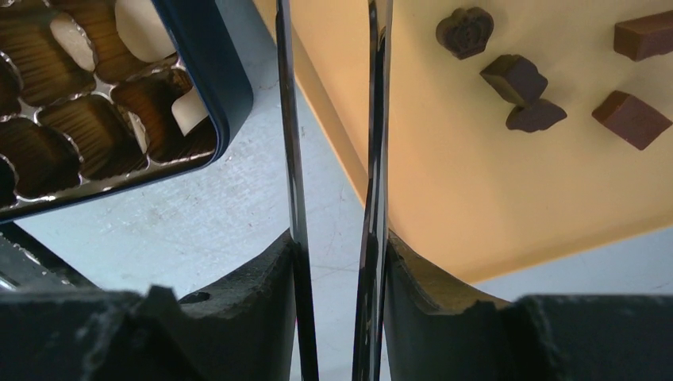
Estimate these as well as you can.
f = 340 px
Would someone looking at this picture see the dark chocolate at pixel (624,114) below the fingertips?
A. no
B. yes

A. no

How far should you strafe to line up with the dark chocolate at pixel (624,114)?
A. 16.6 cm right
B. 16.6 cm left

A. 16.6 cm right

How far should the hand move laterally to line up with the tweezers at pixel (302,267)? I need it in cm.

1.3 cm left

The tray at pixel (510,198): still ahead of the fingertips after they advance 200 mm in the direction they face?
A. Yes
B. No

B. No

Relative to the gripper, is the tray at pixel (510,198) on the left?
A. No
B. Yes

A. No

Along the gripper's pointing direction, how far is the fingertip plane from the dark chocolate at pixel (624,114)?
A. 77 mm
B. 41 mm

A. 77 mm

